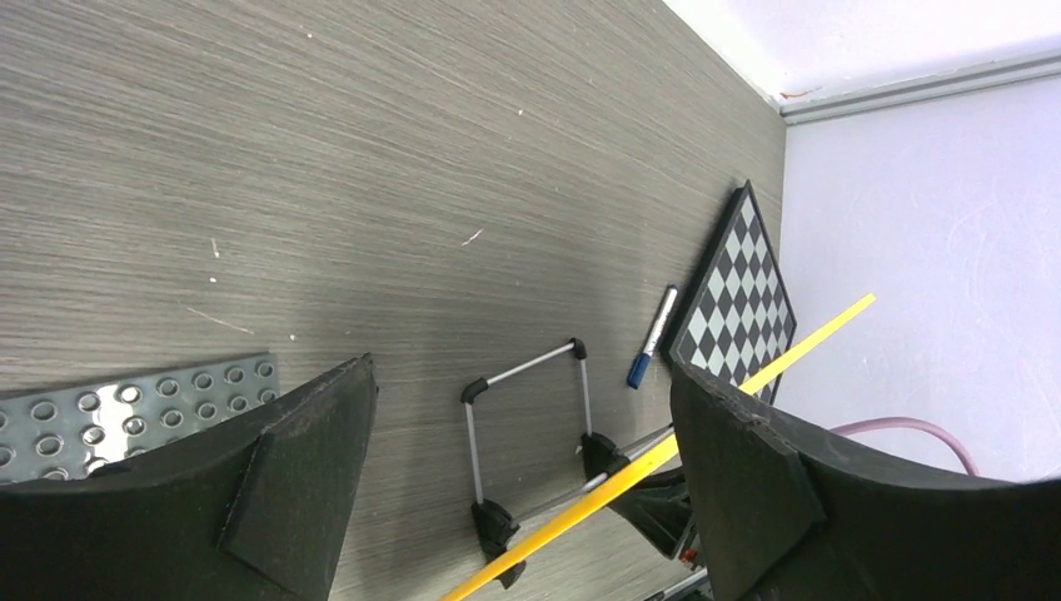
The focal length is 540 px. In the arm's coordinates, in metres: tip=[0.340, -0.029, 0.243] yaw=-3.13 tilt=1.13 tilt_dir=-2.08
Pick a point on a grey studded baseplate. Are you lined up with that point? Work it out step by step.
Grey studded baseplate: at (75, 428)
Where the gripper would land if lowered vertically: (237, 344)
Gap right in the image ≈ -0.072 m
Gap up in the image ≈ -0.036 m
Image right, in the arm's axes = (cos(yaw), sin(yaw)) = (cos(-3.13), sin(-3.13)) = (-1.000, -0.012)
Image up, in the arm's axes = (-sin(yaw), cos(yaw)) = (0.012, -1.000)
Move = gap right · image right + gap up · image up = -0.072 · (-1.000, -0.012) + (-0.036) · (0.012, -1.000) = (0.072, 0.037) m
New position = tip + move = (0.340, -0.029) + (0.072, 0.037) = (0.412, 0.008) m
Distance to move = √(0.072² + 0.037²) = 0.081 m
Lined up (within 0.02 m)? 0.081 ≥ 0.02, so no
